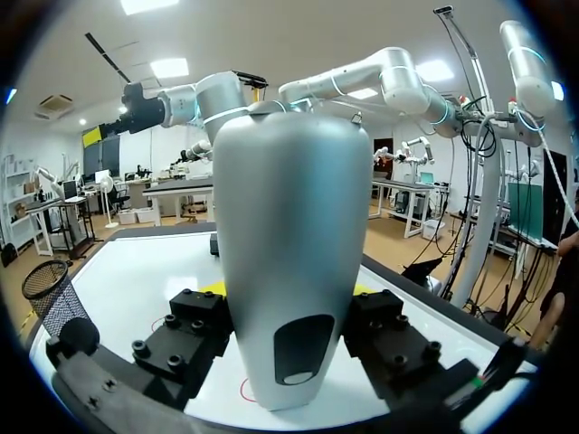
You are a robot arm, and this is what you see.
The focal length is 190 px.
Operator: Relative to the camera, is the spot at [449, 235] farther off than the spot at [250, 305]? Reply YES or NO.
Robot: YES.
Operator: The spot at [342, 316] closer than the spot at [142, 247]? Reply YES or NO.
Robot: YES.
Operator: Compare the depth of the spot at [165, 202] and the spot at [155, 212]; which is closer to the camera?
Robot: The spot at [155, 212] is closer to the camera.
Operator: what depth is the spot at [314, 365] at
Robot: It's about 72 mm away.
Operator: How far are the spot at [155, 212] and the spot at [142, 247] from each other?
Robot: roughly 1268 mm
